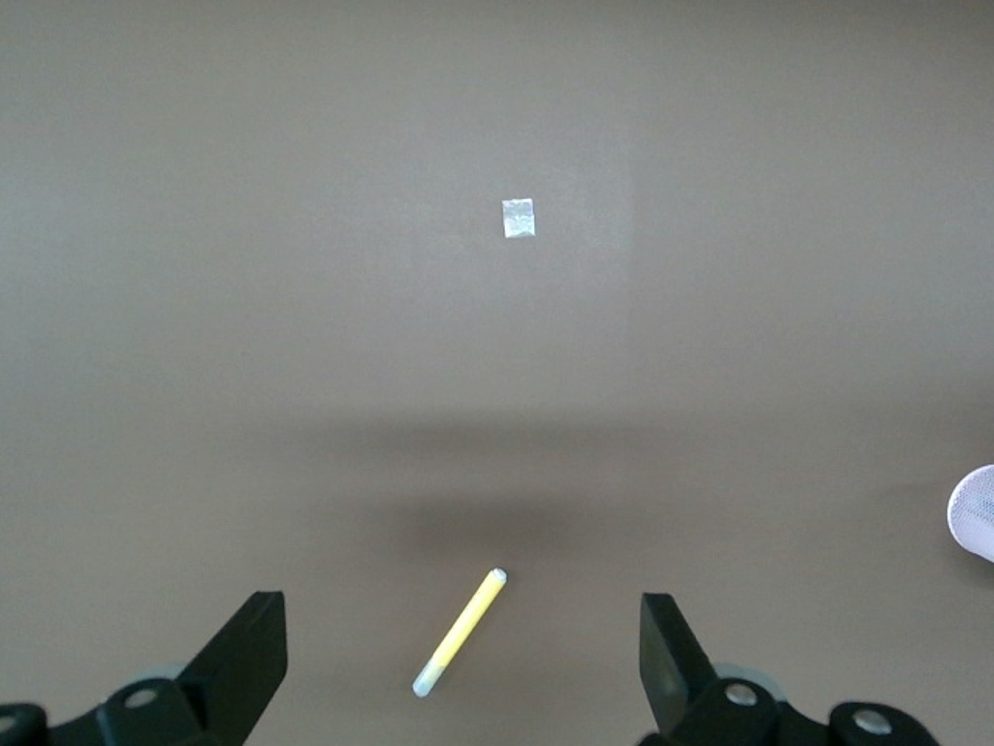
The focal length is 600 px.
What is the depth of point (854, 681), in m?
0.534
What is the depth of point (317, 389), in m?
0.506
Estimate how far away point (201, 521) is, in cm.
52.2
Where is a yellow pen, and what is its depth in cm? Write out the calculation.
Pixel: (460, 633)
Endpoints: (416, 694), (502, 571)
Apparent size = √((502 − 416)² + (694 − 571)²) = 150 px
Real size ≈ 13.5 cm
Distance = focal length × real size ÷ apparent size = 600 × 13.5 ÷ 150 = 54.0 cm
